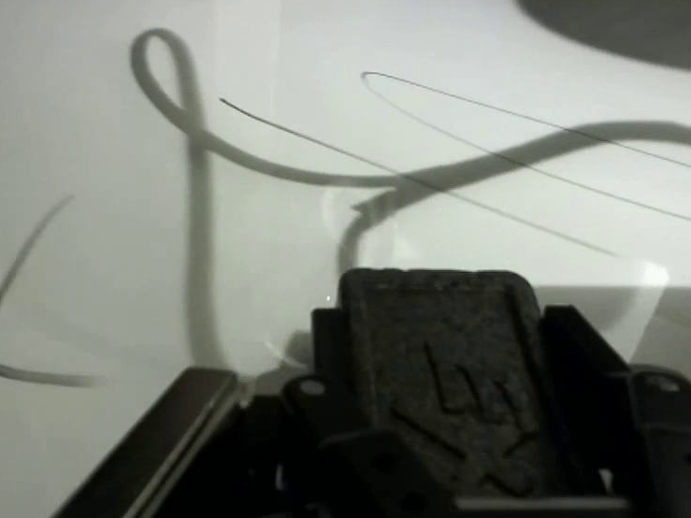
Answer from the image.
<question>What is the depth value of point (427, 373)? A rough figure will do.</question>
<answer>149 millimeters.</answer>
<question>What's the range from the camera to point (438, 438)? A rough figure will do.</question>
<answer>137 millimeters.</answer>
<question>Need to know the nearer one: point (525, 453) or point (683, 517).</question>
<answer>Point (683, 517).</answer>
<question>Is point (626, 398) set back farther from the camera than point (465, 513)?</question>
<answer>Yes.</answer>
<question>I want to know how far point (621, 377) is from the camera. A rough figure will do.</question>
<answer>130 millimeters.</answer>
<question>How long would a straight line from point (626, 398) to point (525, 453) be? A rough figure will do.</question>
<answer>23 millimeters.</answer>
